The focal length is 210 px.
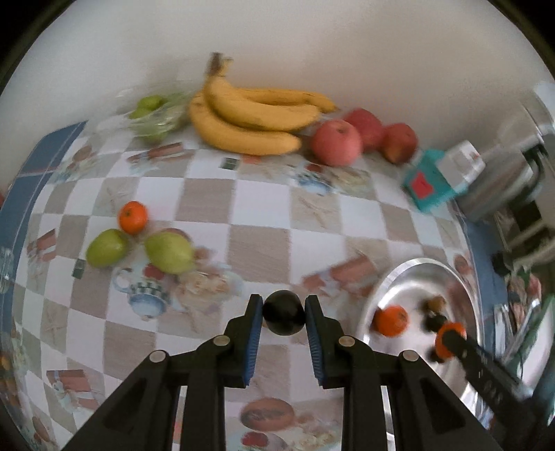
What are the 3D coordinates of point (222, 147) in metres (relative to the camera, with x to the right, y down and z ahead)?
(-0.079, -0.133, 0.264)

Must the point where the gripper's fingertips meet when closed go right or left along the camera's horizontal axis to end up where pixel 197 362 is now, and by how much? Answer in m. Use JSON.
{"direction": "left", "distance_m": 0.029}

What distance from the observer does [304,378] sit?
7.16 inches

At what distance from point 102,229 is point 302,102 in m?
0.327

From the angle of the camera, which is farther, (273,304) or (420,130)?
(420,130)

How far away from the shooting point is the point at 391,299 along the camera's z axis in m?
0.228

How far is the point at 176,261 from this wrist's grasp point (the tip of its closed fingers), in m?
0.109

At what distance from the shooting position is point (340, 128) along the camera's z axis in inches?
10.18

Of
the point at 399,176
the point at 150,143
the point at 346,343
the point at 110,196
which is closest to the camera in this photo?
the point at 346,343

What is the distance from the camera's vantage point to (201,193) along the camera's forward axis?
240 millimetres

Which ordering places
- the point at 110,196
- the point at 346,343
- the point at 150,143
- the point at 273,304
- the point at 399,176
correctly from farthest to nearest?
1. the point at 399,176
2. the point at 150,143
3. the point at 110,196
4. the point at 273,304
5. the point at 346,343

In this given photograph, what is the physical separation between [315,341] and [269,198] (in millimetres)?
197

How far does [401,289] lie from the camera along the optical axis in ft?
0.772

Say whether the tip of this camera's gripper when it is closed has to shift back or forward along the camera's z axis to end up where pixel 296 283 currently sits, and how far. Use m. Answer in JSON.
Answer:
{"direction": "forward", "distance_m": 0.089}

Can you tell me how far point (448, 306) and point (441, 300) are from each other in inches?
1.86

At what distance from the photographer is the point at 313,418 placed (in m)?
0.164

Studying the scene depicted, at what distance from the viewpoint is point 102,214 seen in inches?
8.06

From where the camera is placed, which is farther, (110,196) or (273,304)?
(110,196)

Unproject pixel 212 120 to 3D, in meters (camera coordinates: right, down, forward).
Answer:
(-0.094, -0.169, 0.246)

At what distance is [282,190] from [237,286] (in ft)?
0.423

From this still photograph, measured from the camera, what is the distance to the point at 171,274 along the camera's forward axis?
20.0cm

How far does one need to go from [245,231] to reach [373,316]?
0.568ft

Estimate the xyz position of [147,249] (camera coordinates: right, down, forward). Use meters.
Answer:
(-0.130, 0.005, 0.179)

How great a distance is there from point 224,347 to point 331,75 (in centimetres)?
41.1

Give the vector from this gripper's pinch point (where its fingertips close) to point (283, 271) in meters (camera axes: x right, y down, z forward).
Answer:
(0.004, -0.007, 0.092)

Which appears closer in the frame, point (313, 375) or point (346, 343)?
point (346, 343)

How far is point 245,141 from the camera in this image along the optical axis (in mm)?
257
